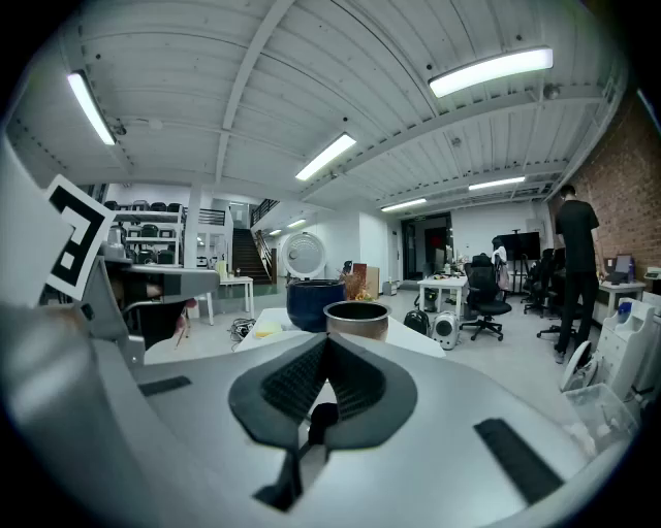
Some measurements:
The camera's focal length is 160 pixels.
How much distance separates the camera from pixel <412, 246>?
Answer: 201.8 inches
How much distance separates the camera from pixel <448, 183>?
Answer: 111.2 inches
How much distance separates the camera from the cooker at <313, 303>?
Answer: 23.7 inches
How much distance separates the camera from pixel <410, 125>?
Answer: 62.3 inches
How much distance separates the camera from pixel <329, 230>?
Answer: 186.8 inches
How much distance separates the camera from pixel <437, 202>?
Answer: 143.3 inches
